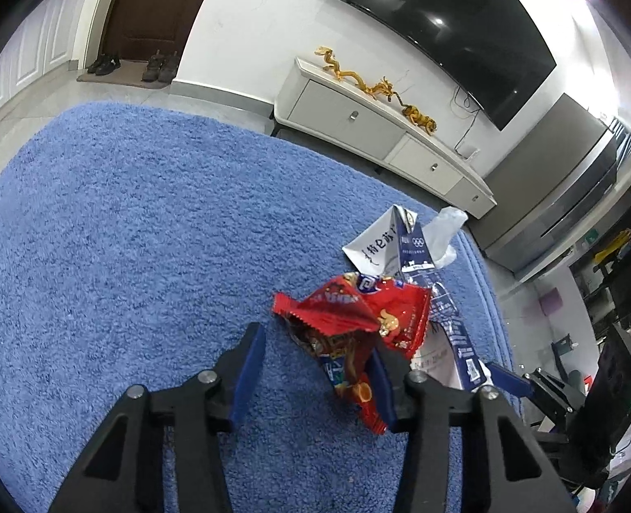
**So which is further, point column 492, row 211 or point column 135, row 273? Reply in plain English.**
Between point column 492, row 211 and point column 135, row 273, the more distant from the lens is point column 492, row 211.

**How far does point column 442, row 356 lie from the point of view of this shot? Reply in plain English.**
Point column 442, row 356 appears at a camera distance of 4.5 inches.

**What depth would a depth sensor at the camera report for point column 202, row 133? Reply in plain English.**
The camera sees point column 202, row 133 at a depth of 7.6 inches.

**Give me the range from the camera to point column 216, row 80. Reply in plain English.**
The z-distance from the camera to point column 216, row 80 is 41.2 inches.

